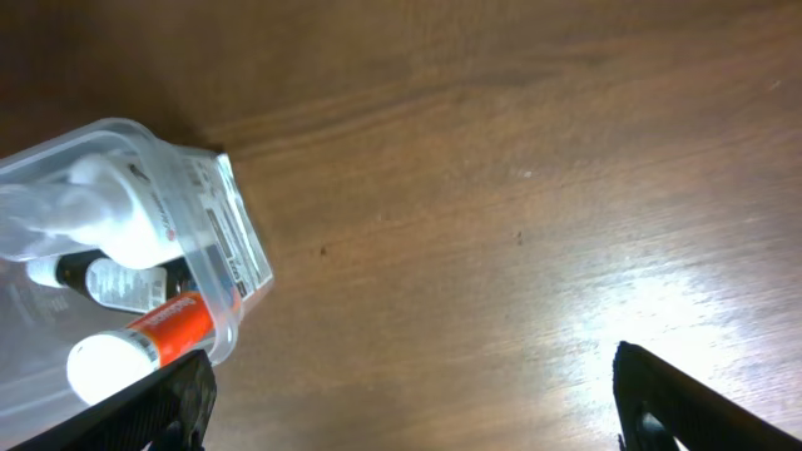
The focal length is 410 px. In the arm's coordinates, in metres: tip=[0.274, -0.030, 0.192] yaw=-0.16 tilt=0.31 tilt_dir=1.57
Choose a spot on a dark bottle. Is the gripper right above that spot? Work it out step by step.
Dark bottle: pixel (129, 290)
Going straight down, the gripper lands at: (413, 238)
Gap right in the image ≈ -0.191 m
Gap up in the image ≈ -0.034 m
Image right, in the arm's axes = (cos(yaw), sin(yaw)) = (cos(-0.16), sin(-0.16)) = (0.987, -0.159)
Image up, in the arm's axes = (-sin(yaw), cos(yaw)) = (0.159, 0.987)
Move = gap right · image right + gap up · image up = -0.191 · (0.987, -0.159) + (-0.034) · (0.159, 0.987) = (-0.194, -0.003) m
Target = tip + move = (0.274, -0.030) + (-0.194, -0.003) = (0.080, -0.033) m
Length of the move = √((-0.194)² + (-0.003)²) = 0.194 m
Lined up (within 0.02 m)? 0.194 ≥ 0.02, so no
